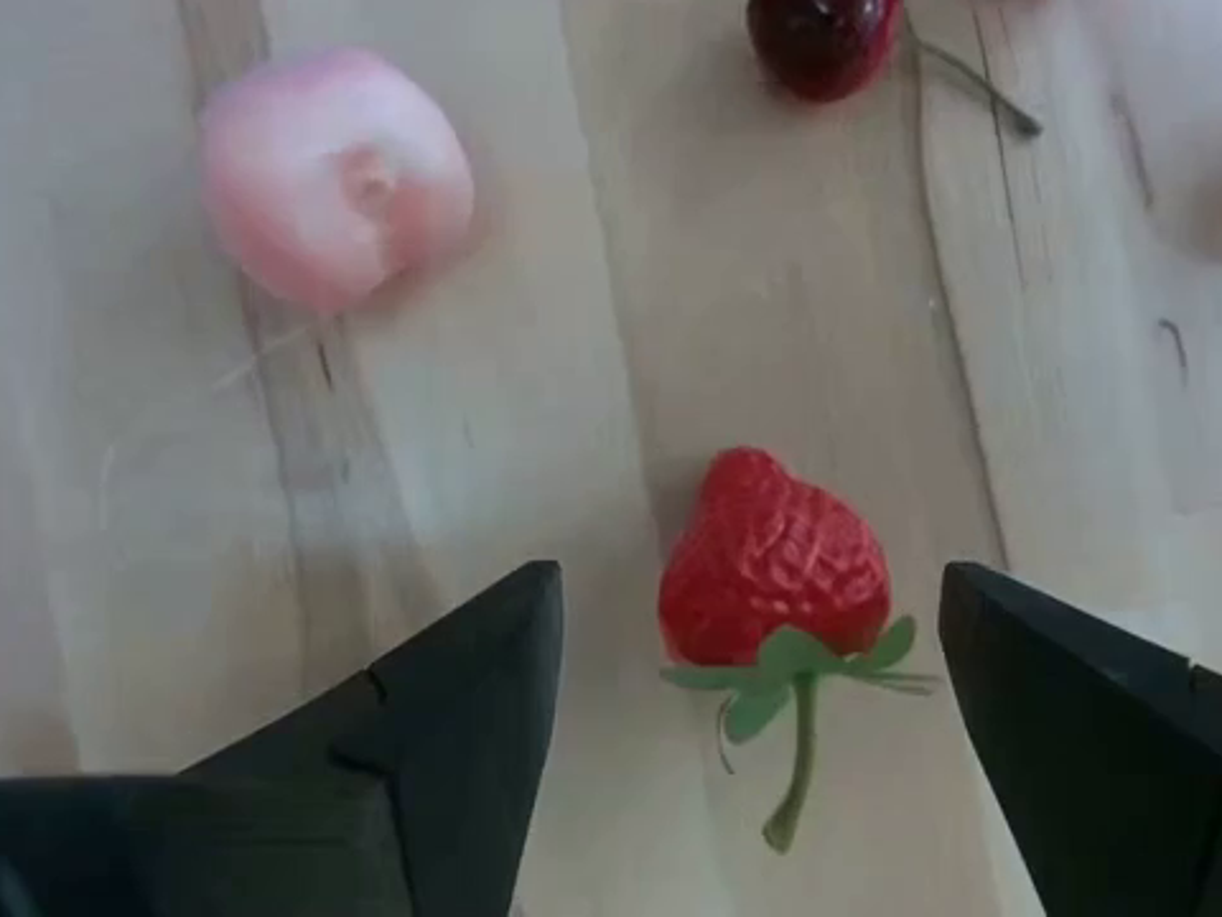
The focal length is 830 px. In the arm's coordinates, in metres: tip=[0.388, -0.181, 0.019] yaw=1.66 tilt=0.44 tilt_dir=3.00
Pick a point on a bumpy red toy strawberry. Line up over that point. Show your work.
Bumpy red toy strawberry: pixel (772, 561)
Spot straight below the gripper: (778, 601)
Gap right in the picture ≈ -0.002 m
Gap up in the picture ≈ 0.005 m
Picture right, in the arm's axes = (cos(yaw), sin(yaw)) = (cos(1.66), sin(1.66)) = (-0.089, 0.996)
Picture up, in the arm's axes = (-sin(yaw), cos(yaw)) = (-0.996, -0.089)
Move = gap right * picture right + gap up * picture up = -0.002 * (-0.089, 0.996) + 0.005 * (-0.996, -0.089) = (-0.005, -0.002) m
New position = tip + move = (0.388, -0.181) + (-0.005, -0.002) = (0.383, -0.183) m
Distance to move = sqrt((-0.005)^2 + (-0.002)^2) = 0.005 m
Lined up before the move (within 0.02 m)? 0.005 < 0.02, so yes
